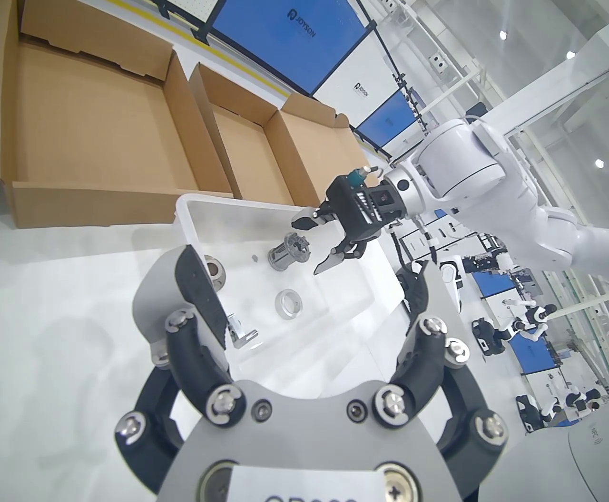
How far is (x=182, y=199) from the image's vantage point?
0.755 feet

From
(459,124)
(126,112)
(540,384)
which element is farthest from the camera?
(540,384)

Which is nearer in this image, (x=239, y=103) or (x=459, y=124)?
(x=459, y=124)

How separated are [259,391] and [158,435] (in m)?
0.037

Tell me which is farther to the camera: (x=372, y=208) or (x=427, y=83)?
(x=427, y=83)

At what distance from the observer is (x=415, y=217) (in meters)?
0.329

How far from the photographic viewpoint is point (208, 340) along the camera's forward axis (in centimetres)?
8.4

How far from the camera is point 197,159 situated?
36.2cm

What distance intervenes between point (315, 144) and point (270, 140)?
12.2cm

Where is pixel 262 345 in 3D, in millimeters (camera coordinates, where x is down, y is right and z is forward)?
(139, -57, 335)

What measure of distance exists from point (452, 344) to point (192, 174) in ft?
1.332

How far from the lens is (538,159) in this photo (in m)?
3.117

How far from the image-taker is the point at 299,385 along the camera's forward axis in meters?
0.351

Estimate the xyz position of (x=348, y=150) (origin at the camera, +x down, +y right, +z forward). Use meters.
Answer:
(-0.324, 0.151, 0.719)

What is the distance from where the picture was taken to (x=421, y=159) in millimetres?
301

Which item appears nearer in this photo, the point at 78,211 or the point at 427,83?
the point at 78,211

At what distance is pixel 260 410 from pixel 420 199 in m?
0.308

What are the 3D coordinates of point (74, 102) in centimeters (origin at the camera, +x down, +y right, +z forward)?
(-21.1, -32.0, 29.0)

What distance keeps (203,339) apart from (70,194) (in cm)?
22.9

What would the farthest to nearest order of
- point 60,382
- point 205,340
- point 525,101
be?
point 525,101 → point 60,382 → point 205,340

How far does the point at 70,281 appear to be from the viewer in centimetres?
21.8

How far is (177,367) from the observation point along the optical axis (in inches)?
2.77

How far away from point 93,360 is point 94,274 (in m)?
0.088
